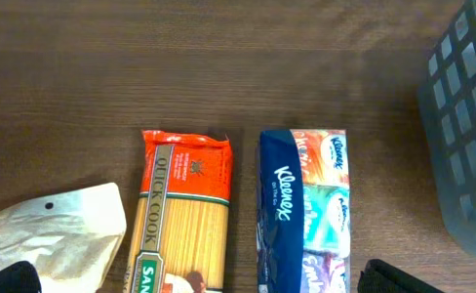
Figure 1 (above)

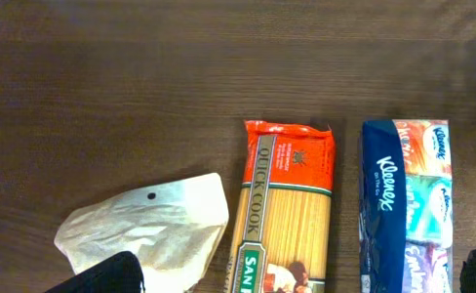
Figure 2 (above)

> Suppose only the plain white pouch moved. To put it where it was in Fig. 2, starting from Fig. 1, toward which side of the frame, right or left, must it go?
right
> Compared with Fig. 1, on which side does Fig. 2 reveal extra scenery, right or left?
left
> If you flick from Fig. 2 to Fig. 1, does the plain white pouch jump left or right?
left
